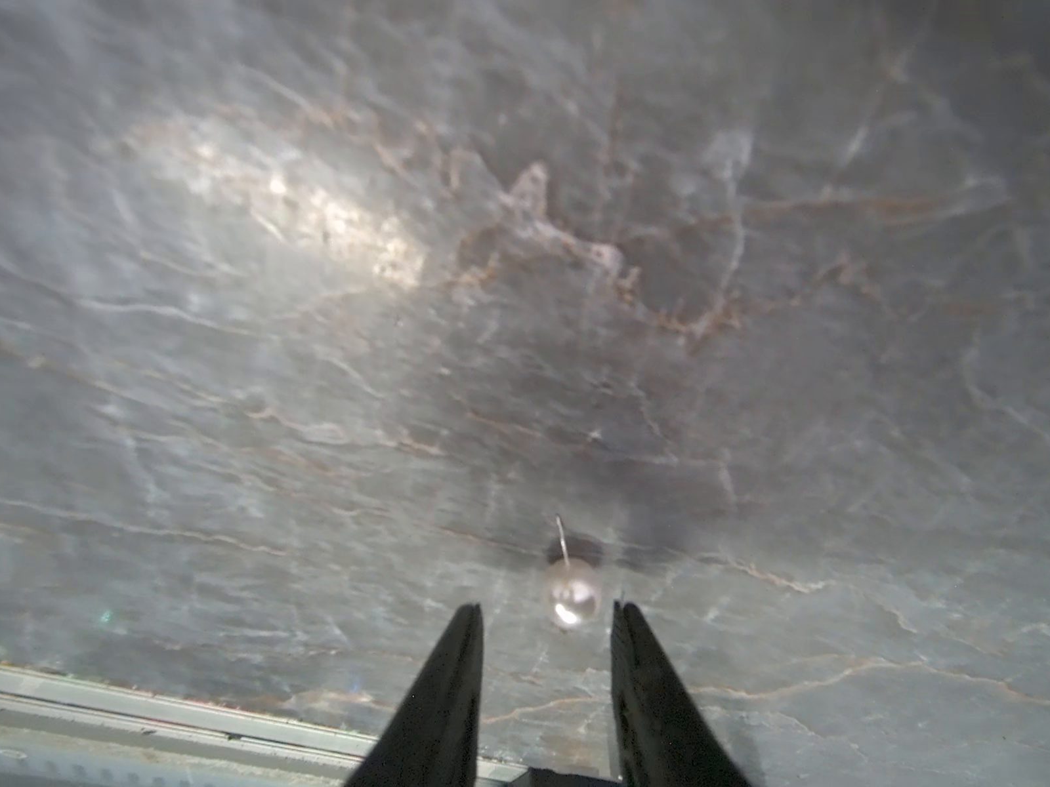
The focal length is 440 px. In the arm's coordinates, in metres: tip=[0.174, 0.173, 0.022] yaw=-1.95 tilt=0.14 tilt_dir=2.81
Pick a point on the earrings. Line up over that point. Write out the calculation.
Earrings: pixel (571, 591)
Spot straight below the gripper: (545, 578)
Offset right in the picture: about 0.007 m
Offset up in the picture: about -0.001 m
Picture right, in the arm's axes = (cos(yaw), sin(yaw)) = (cos(-1.95), sin(-1.95)) = (-0.370, -0.929)
Picture up, in the arm's axes = (-sin(yaw), cos(yaw)) = (0.929, -0.370)
Move = offset right * picture right + offset up * picture up = 0.007 * (-0.370, -0.929) + (-0.001) * (0.929, -0.370) = (-0.004, -0.006) m
Goal = tip + move = (0.174, 0.173) + (-0.004, -0.006) = (0.170, 0.167) m
Length of the move = sqrt((-0.004)^2 + (-0.006)^2) = 0.007 m
Lined up to begin with (within 0.02 m)? 0.007 < 0.02, so yes
